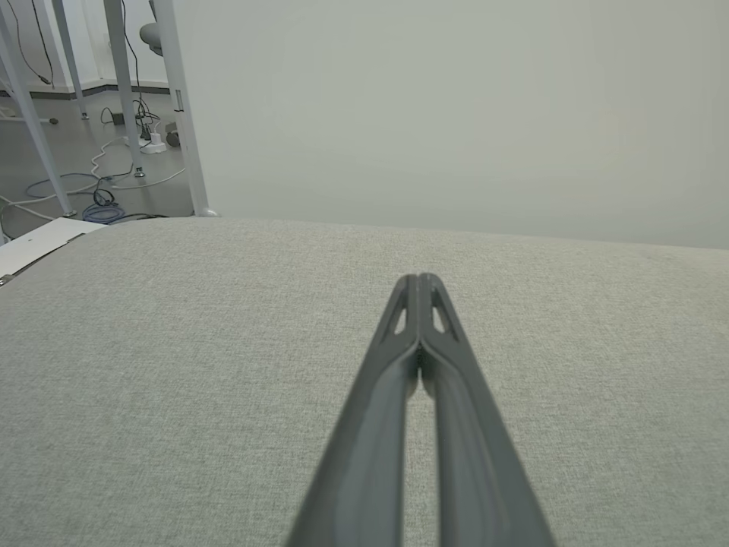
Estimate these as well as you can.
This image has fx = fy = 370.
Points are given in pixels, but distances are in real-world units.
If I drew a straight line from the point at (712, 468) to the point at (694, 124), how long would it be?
62.2 cm
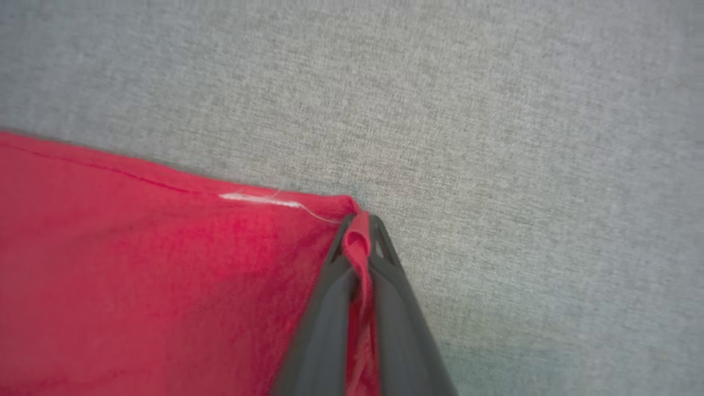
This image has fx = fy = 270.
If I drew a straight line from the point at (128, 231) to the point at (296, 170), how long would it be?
6.2 cm
